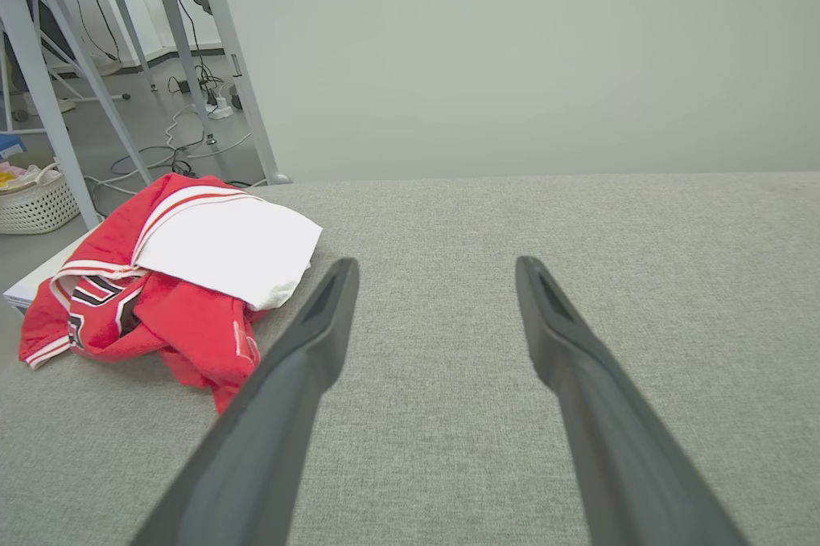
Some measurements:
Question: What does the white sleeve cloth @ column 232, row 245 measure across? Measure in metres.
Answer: 0.102 m

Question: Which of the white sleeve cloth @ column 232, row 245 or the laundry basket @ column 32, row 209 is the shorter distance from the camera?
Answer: the white sleeve cloth

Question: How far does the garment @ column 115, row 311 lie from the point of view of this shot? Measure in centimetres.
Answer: 24.3 cm

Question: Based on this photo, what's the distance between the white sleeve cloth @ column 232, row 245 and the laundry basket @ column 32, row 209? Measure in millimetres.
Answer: 1180 mm

